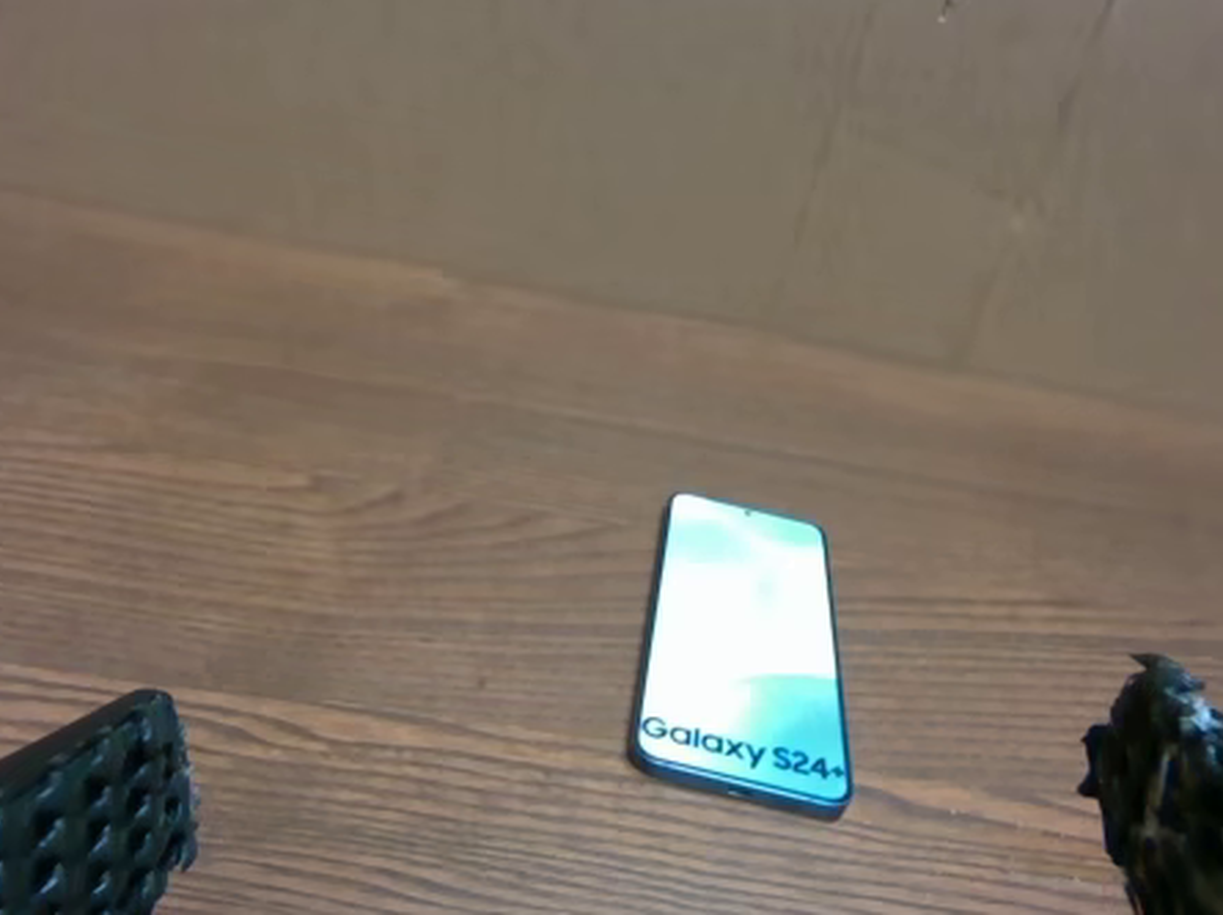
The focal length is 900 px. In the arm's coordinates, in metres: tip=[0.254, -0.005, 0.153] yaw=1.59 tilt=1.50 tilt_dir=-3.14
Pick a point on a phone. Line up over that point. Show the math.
Phone: pixel (737, 726)
Going straight down, the gripper lands: below the image
Offset right in the image ≈ 0.077 m
Offset up in the image ≈ 0.144 m
Image right, in the arm's axes = (cos(yaw), sin(yaw)) = (cos(1.59), sin(1.59)) = (-0.019, 1.000)
Image up, in the arm's axes = (-sin(yaw), cos(yaw)) = (-1.000, -0.019)
Move = offset right × image right + offset up × image up = 0.077 × (-0.019, 1.000) + 0.144 × (-1.000, -0.019) = (-0.145, 0.074) m
Target = tip + move = (0.254, -0.005) + (-0.145, 0.074) = (0.109, 0.069) m
Length of the move = √((-0.145)² + 0.074²) = 0.163 m
Lined up to begin with (within 0.02 m)? 0.163 ≥ 0.02, so no
